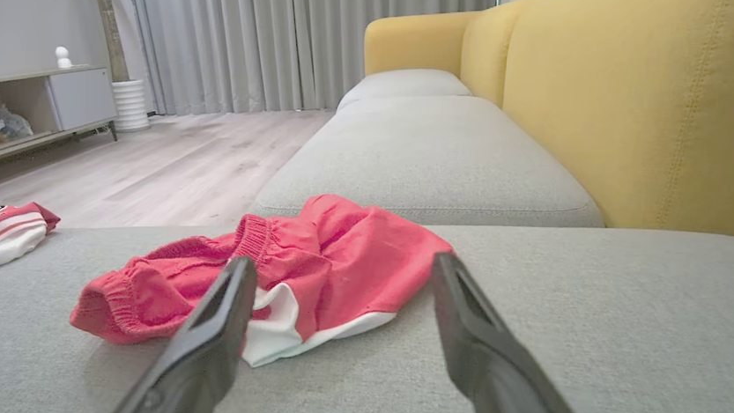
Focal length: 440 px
Question: From this vantage point, how far off is the shorts at <338, 242>? Report lengths in m.
Answer: 0.330 m

Question: Okay, the spot at pixel <230, 186> versus the spot at pixel <465, 24>: which one's closer to the camera?
Answer: the spot at pixel <230, 186>

Question: Quick check: how far is the shorts at <338, 242> from the spot at pixel <35, 23>? Report lengths in m.
Answer: 3.330 m

Question: The spot at pixel <451, 21> further away than the spot at pixel <111, 238>?
Answer: yes

Question: Compute the depth difference, the spot at pixel <729, 261> minus the spot at pixel <359, 379>. Report lengths in m.
Answer: 0.146 m

Question: Estimate the true distance between the spot at pixel <111, 238> and the spot at pixel <729, 261>. Report lengths in m.
Answer: 0.622 m

Question: Based on this photo, what's the distance between the spot at pixel <230, 186> and the spot at pixel <465, 24>? Report lengths in m.
Answer: 1.721 m

